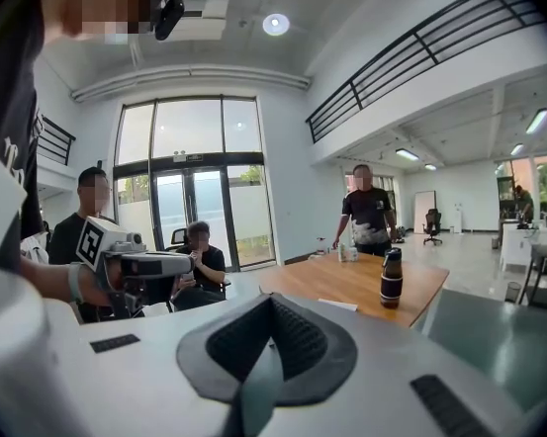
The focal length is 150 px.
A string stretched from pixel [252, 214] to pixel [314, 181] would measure 1.75 m.
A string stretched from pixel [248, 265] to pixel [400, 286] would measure 3.25 m.
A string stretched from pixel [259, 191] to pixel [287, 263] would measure 1.84 m.
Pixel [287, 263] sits 3.42 m from the camera.
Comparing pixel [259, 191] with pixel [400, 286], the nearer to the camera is pixel [400, 286].
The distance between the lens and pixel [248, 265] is 3.41 m.
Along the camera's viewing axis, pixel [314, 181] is 3.70 m out.
